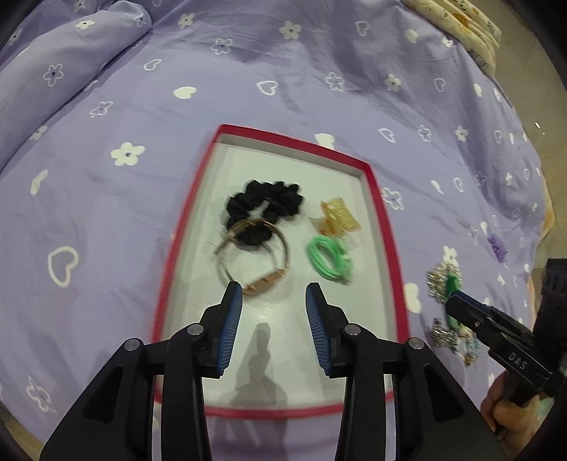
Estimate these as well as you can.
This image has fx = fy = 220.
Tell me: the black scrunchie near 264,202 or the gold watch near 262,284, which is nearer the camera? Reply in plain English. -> It's the gold watch.
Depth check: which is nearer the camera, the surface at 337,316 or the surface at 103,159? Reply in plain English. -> Closer: the surface at 337,316
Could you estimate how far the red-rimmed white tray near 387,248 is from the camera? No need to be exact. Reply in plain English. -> It's about 220 mm away.
